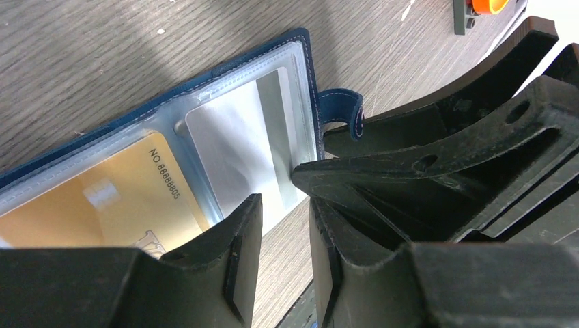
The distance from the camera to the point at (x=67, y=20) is 0.086 m.
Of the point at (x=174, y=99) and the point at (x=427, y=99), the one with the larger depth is the point at (x=427, y=99).
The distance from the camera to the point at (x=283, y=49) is 0.141 m.
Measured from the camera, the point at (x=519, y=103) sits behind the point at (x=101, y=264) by 0.054 m.
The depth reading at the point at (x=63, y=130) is 0.095 m.
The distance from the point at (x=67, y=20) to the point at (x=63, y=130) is 0.034 m.
